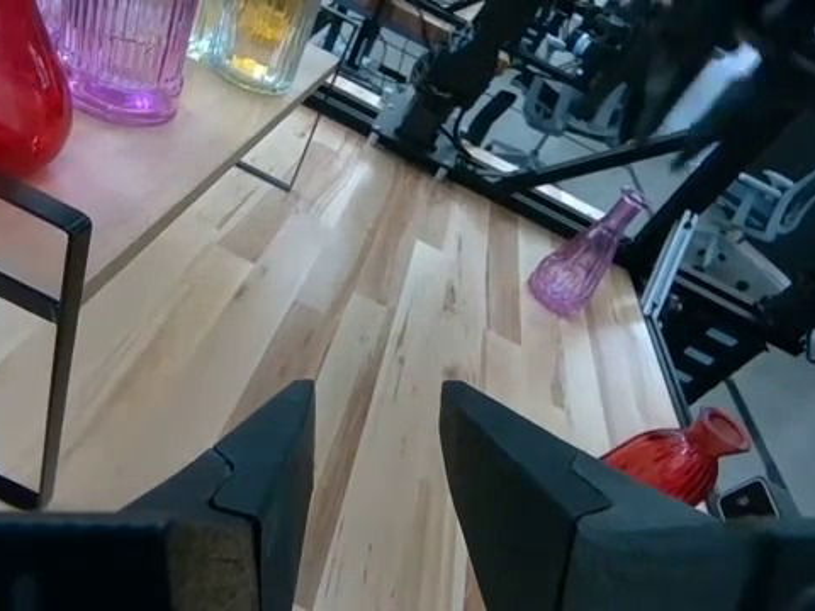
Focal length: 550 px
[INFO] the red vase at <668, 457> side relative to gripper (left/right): right
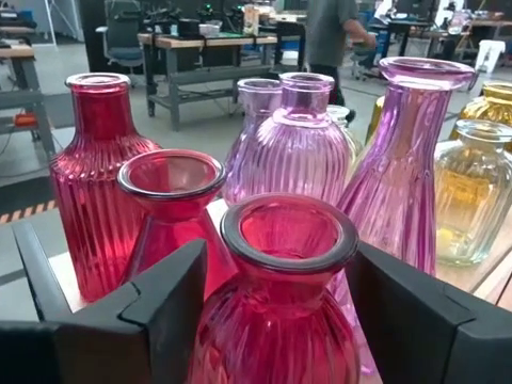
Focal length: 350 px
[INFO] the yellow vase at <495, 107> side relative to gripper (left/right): right
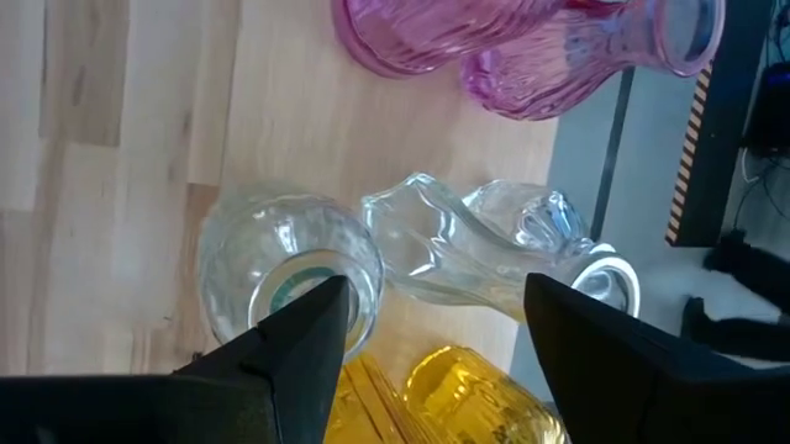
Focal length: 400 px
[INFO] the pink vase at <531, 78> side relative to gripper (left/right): right
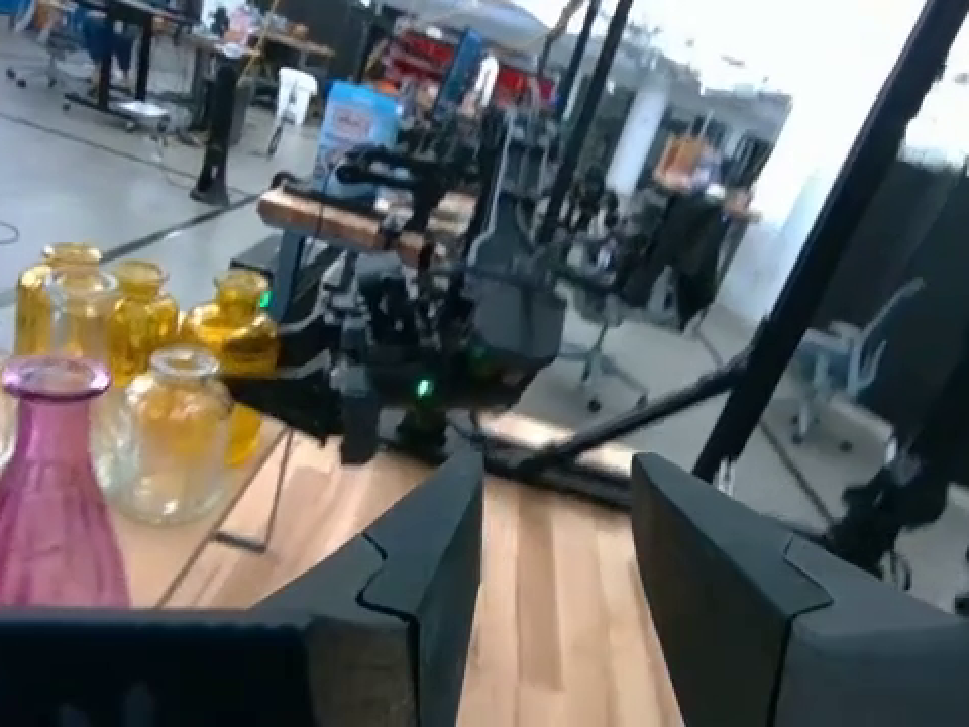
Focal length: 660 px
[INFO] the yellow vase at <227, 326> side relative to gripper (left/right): left
